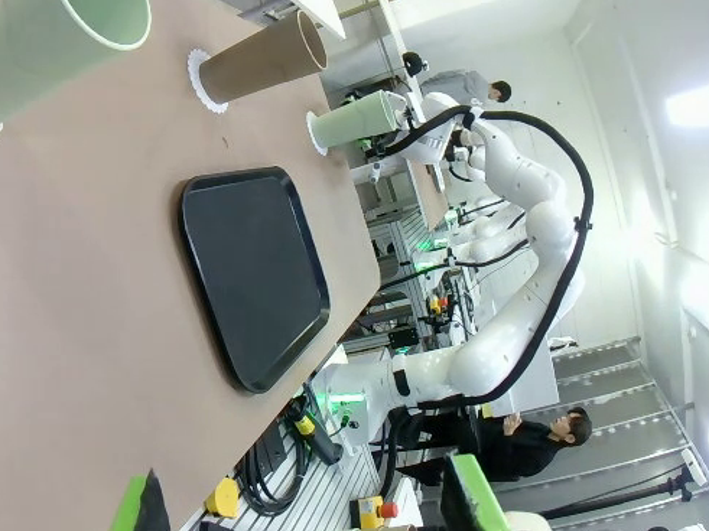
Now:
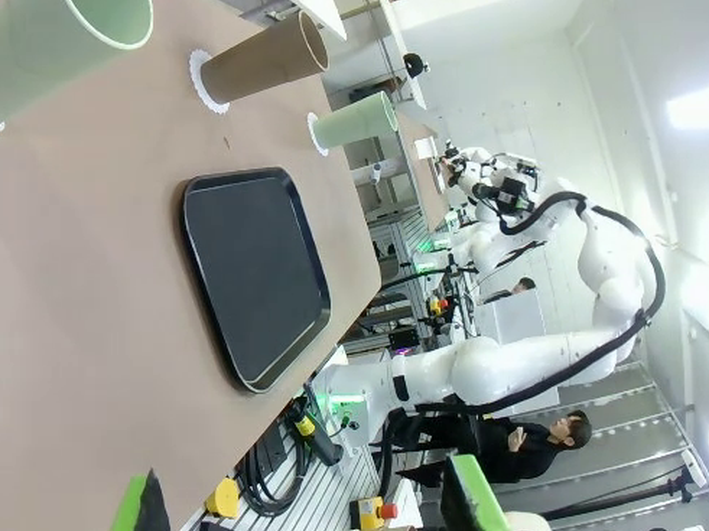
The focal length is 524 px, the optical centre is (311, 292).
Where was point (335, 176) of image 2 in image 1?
[334, 175]
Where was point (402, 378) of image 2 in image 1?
[402, 373]
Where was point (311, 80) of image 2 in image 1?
[309, 79]
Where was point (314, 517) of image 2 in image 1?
[314, 516]
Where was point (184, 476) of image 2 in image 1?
[183, 477]
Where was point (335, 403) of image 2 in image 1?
[335, 402]
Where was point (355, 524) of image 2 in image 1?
[356, 523]
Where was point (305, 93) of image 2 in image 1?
[304, 92]
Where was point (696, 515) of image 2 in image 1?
[696, 514]
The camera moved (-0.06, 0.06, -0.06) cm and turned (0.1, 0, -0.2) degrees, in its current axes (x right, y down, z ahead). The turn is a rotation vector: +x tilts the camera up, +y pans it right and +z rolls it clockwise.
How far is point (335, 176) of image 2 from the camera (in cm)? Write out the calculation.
In image 1: (334, 175)
Lens distortion: small
Without the rotation = (334, 175) rotated by (-0.1, 0, 0.2) degrees = (334, 176)
Disparity in x = 334 - 335 = -1 px, too small to triangulate
Depth ≈ 109.1 cm
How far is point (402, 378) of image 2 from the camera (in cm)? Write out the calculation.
In image 1: (402, 373)
Lens distortion: small
Without the rotation = (402, 373) rotated by (-0.1, 0, 0.2) degrees = (402, 374)
Disparity in y = 374 - 378 = -4 px, too small to triangulate
Depth ≈ 109.4 cm
